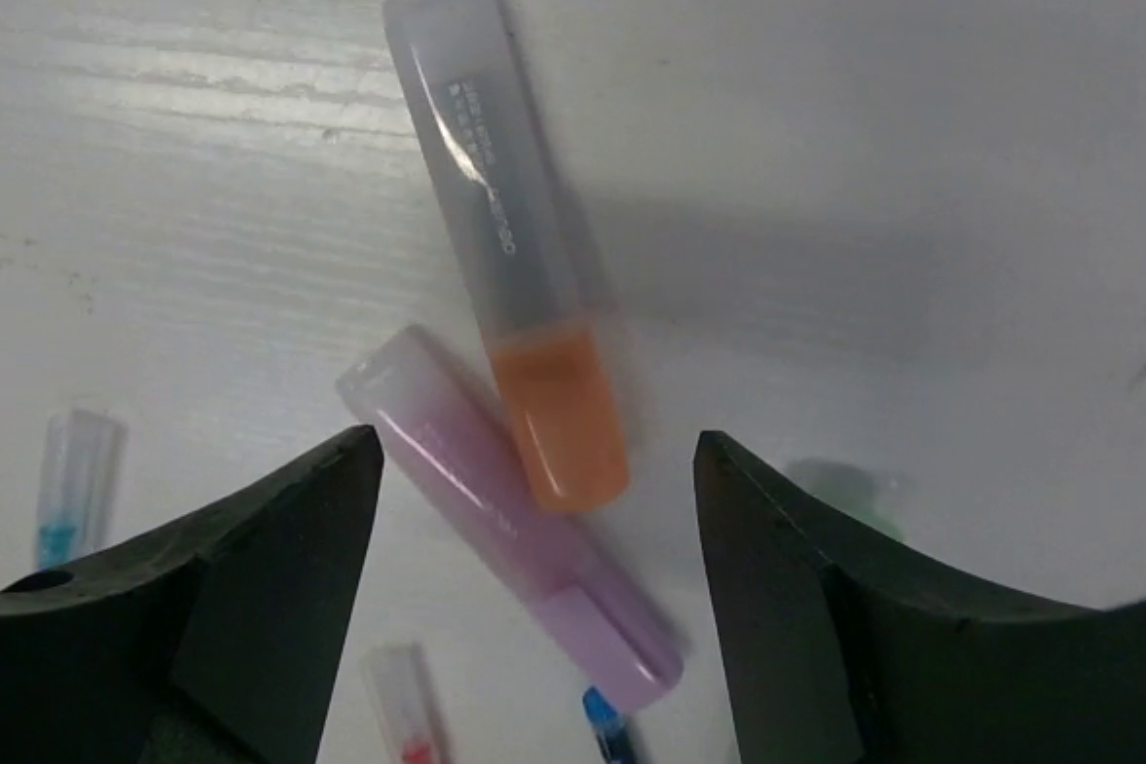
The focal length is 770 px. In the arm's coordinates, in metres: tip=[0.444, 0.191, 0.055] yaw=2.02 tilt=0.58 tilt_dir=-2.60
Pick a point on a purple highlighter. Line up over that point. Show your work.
Purple highlighter: pixel (439, 433)
Spot straight below the gripper: (543, 406)
Gap right in the picture: about -0.027 m
Gap up in the picture: about -0.012 m
Picture right, in the arm's axes = (cos(yaw), sin(yaw)) = (cos(2.02), sin(2.02)) = (-0.434, 0.901)
Picture up, in the arm's axes = (-sin(yaw), cos(yaw)) = (-0.901, -0.434)
Move = gap right * picture right + gap up * picture up = -0.027 * (-0.434, 0.901) + (-0.012) * (-0.901, -0.434) = (0.023, -0.019) m
New position = tip + move = (0.444, 0.191) + (0.023, -0.019) = (0.467, 0.172) m
Length of the move = sqrt(0.023^2 + (-0.019)^2) = 0.030 m
Lined up before moving (within 0.02 m)? 0.030 >= 0.02, so no
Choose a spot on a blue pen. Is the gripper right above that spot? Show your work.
Blue pen: pixel (609, 724)
Spot straight below the gripper: (543, 406)
Gap right in the picture: about 0.016 m
Gap up in the picture: about -0.098 m
Picture right, in the arm's axes = (cos(yaw), sin(yaw)) = (cos(2.02), sin(2.02)) = (-0.434, 0.901)
Picture up, in the arm's axes = (-sin(yaw), cos(yaw)) = (-0.901, -0.434)
Move = gap right * picture right + gap up * picture up = 0.016 * (-0.434, 0.901) + (-0.098) * (-0.901, -0.434) = (0.081, 0.057) m
New position = tip + move = (0.444, 0.191) + (0.081, 0.057) = (0.525, 0.248) m
Length of the move = sqrt(0.081^2 + 0.057^2) = 0.099 m
Lined up (within 0.02 m)? 0.099 >= 0.02, so no
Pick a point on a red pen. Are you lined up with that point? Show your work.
Red pen: pixel (392, 667)
Spot straight below the gripper: (543, 406)
Gap right in the picture: about -0.044 m
Gap up in the picture: about -0.085 m
Picture right, in the arm's axes = (cos(yaw), sin(yaw)) = (cos(2.02), sin(2.02)) = (-0.434, 0.901)
Picture up, in the arm's axes = (-sin(yaw), cos(yaw)) = (-0.901, -0.434)
Move = gap right * picture right + gap up * picture up = -0.044 * (-0.434, 0.901) + (-0.085) * (-0.901, -0.434) = (0.096, -0.003) m
New position = tip + move = (0.444, 0.191) + (0.096, -0.003) = (0.540, 0.188) m
Length of the move = sqrt(0.096^2 + (-0.003)^2) = 0.096 m
Lined up (within 0.02 m)? 0.096 >= 0.02, so no
